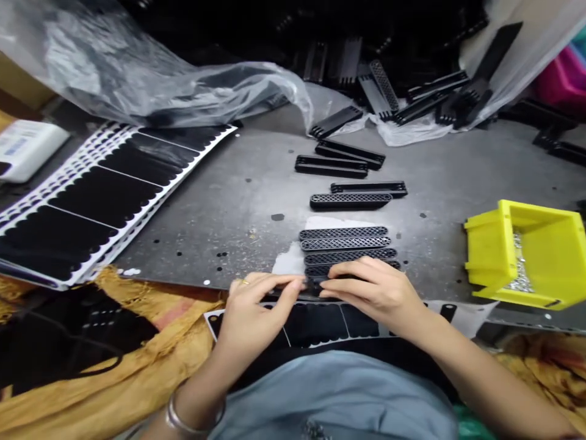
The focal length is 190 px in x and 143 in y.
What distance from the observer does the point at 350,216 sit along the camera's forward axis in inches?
12.85

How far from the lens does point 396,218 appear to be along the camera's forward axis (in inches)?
12.63

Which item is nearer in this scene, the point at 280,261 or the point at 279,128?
the point at 280,261

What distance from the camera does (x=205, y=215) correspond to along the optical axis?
1.128 ft

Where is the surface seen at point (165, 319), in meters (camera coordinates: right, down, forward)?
(-0.210, 0.219, 0.351)

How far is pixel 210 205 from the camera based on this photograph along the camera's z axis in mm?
351

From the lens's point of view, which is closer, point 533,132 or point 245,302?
point 245,302

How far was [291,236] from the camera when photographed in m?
0.319

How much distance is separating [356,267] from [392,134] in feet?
1.234

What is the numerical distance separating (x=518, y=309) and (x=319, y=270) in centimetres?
32.5

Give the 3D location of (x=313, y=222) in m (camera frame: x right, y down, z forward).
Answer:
(0.037, 0.005, 0.325)

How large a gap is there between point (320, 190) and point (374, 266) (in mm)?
199

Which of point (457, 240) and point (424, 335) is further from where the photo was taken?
point (457, 240)

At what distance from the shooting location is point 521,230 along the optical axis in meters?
0.287

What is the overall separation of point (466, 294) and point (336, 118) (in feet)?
1.565

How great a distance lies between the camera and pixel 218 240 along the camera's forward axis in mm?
326

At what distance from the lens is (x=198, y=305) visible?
1.227 ft

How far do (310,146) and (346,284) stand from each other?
341 mm

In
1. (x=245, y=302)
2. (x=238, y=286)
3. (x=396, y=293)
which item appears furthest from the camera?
(x=238, y=286)

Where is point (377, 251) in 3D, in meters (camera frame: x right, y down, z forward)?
(0.123, 0.061, 0.267)

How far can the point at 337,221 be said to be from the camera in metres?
0.323

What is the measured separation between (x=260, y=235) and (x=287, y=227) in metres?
0.047

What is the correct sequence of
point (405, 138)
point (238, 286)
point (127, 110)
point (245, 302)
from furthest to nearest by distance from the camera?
point (405, 138) > point (127, 110) > point (238, 286) > point (245, 302)
